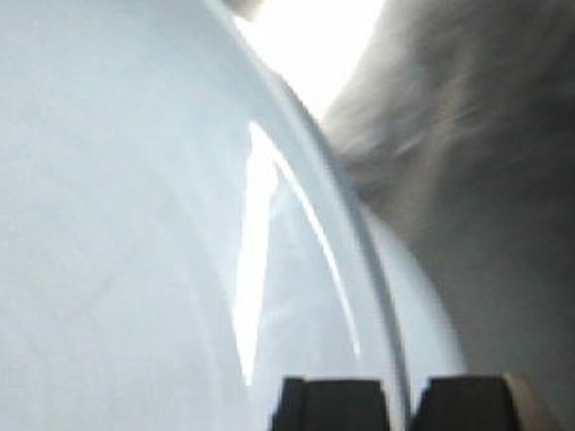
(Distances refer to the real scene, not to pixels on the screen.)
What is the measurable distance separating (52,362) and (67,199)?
2.7 cm

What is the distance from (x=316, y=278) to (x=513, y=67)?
0.634ft

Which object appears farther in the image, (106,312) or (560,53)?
(560,53)

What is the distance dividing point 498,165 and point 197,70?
176mm

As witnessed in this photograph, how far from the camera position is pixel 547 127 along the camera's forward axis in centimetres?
29.4

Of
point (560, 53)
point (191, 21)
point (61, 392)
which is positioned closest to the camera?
point (191, 21)

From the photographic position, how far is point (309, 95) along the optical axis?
1.090ft

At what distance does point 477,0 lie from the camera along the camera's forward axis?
31.6cm

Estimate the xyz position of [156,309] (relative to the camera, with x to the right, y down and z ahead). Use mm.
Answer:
(-20, 15, 152)

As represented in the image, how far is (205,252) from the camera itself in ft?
0.479

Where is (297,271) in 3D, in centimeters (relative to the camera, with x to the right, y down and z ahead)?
(0.2, 0.8, 13.6)

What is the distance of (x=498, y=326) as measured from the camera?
11.23 inches

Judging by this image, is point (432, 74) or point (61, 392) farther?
point (432, 74)

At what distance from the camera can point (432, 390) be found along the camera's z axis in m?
0.109

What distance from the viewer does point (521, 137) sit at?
0.975ft

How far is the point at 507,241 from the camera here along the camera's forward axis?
0.290 metres

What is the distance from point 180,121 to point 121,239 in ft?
0.073

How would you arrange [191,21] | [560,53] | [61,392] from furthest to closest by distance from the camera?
[560,53] > [61,392] > [191,21]

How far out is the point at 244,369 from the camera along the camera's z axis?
0.473 ft

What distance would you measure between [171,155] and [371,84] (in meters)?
0.187

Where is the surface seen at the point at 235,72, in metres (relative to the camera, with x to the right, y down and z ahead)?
(-0.007, -0.021, 0.137)

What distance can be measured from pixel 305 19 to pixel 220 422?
22.1 cm
